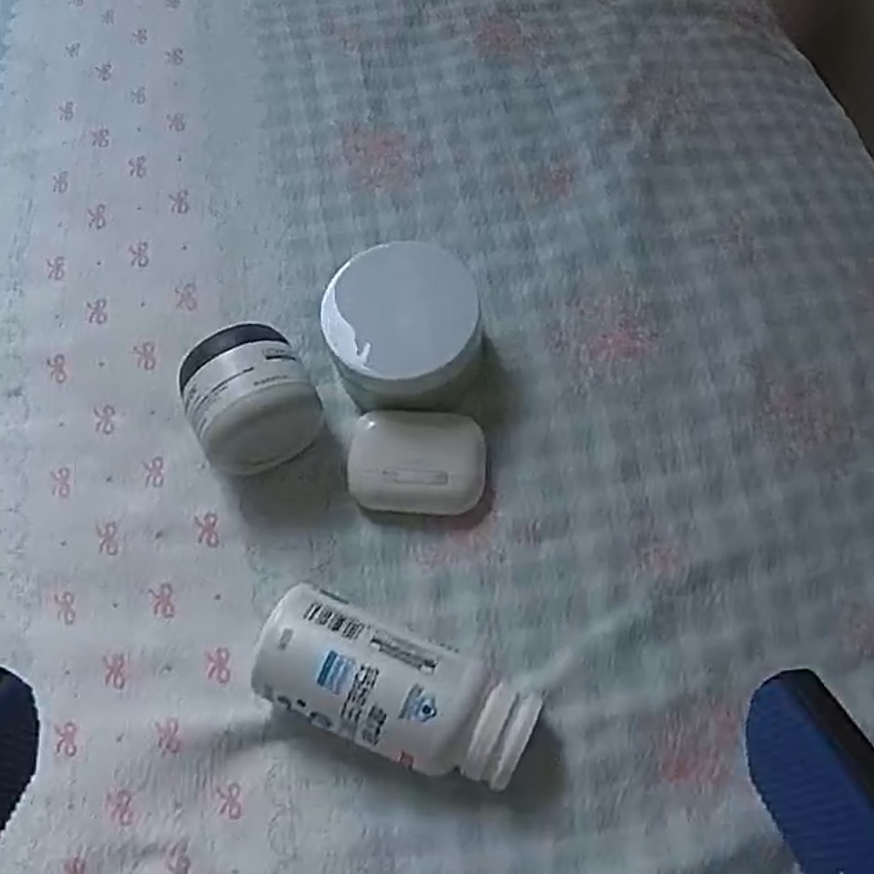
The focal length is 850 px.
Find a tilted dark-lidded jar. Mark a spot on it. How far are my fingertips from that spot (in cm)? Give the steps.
Where the fingertips would meet: pixel (391, 672), depth ~ 12.9 cm
Tilted dark-lidded jar: pixel (248, 400), depth ~ 33.5 cm
Ahead = object depth - fingertip depth = 33.5 - 12.9 = 20.6 cm
Right of the fingertips ~ -5.6 cm
Down from the fingertips ~ -5.2 cm
Distance = sqrt(ahead**2 + right**2 + down**2) = sqrt(20.6**2 + (-5.6)**2 + (-5.2)**2) = 22.0 cm
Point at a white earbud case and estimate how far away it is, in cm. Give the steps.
Pixel: (417, 463)
Opposite edges: (346, 462), (486, 466)
Size in pixels = sqrt((486 - 346)**2 + (466 - 462)**2) = 140 px
True size ~ 6.0 cm
Depth = focal length * true size / size in pixels = 850 * 6.0 / 140 = 36.4 cm
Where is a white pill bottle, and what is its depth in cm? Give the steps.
Pixel: (390, 684)
Opposite edges: (261, 633), (524, 752)
Size in pixels = sqrt((524 - 261)**2 + (752 - 633)**2) = 289 px
True size ~ 10.6 cm
Depth = focal length * true size / size in pixels = 850 * 10.6 / 289 = 31.2 cm
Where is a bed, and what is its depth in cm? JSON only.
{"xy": [659, 157], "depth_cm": 41.9}
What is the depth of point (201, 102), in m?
0.462
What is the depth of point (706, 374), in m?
0.370
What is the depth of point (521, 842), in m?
0.300
